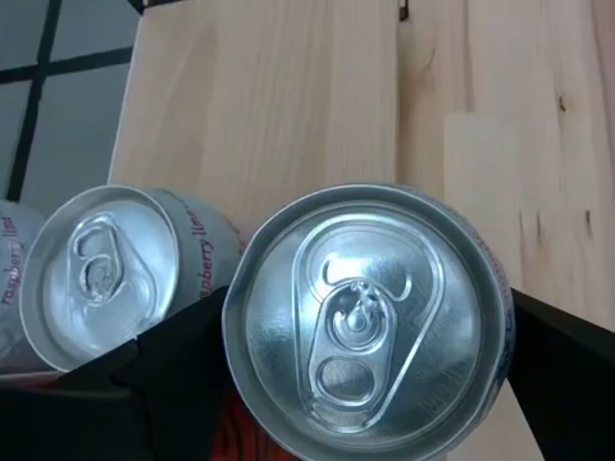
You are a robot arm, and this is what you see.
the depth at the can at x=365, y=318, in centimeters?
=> ~8.6 centimeters
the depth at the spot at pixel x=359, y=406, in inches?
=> ~3.3 inches
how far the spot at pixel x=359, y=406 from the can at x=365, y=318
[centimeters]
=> ~1.8 centimeters
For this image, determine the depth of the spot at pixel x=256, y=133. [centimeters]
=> ~27.3 centimeters
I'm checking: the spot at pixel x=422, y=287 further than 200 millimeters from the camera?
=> no
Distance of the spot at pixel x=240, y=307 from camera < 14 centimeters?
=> yes
